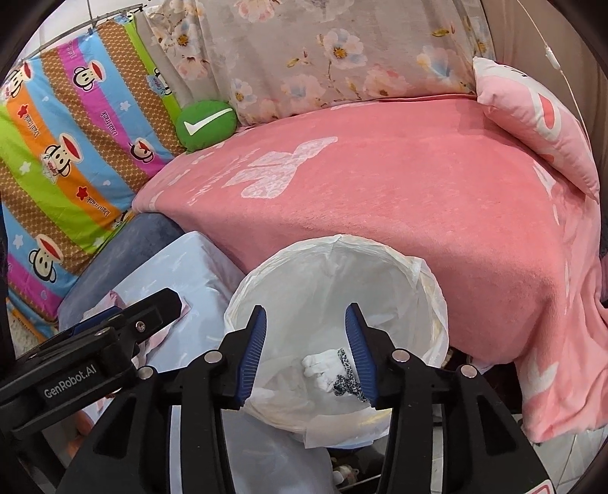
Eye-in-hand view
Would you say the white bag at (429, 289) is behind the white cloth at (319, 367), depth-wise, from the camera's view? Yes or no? No.
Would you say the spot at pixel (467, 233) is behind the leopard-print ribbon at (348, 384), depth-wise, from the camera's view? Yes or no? No.
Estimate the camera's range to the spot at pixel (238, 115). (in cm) 107.7 cm.
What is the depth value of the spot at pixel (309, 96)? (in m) 0.834 m.
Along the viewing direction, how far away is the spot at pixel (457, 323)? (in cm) 28.1 cm.
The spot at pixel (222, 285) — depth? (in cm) 39.6 cm.
